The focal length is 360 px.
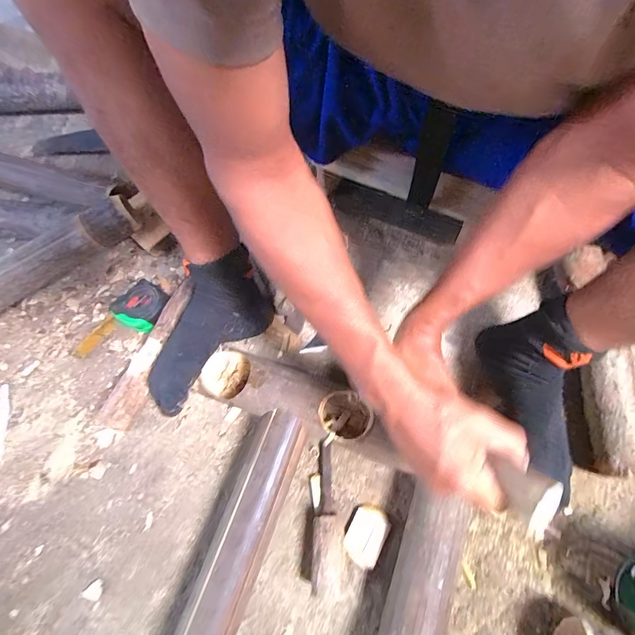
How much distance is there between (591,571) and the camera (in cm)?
42.1

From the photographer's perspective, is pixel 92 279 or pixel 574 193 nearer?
pixel 574 193

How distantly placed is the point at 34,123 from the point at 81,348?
1.942ft

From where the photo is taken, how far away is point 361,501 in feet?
1.549

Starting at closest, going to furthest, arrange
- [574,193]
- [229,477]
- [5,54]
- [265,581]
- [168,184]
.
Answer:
[574,193] < [168,184] < [265,581] < [229,477] < [5,54]

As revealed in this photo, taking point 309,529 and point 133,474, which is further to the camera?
point 133,474

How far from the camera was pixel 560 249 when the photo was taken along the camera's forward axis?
304 mm

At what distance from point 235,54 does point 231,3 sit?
0.022m

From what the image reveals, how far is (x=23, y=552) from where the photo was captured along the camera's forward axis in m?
0.488

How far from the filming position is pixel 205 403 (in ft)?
1.767

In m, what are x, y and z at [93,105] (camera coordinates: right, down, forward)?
(-0.209, -0.198, 0.342)

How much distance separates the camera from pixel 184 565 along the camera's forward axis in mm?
466

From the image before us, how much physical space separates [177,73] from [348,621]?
55.6 cm

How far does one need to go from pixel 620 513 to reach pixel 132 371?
650mm

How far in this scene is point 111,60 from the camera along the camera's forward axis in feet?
1.057

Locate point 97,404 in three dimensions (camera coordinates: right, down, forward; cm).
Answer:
(-33.2, 13.2, 56.2)

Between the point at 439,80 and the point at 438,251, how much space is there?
0.365 m

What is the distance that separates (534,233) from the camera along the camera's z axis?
1.015 ft

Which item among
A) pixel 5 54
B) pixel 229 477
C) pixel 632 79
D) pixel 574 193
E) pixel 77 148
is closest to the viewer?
pixel 632 79

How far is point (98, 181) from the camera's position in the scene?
67.0cm

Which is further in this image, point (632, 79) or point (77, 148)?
point (77, 148)

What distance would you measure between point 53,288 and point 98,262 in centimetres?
8.3

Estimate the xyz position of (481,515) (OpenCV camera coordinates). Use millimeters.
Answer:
(205, 245, 454)
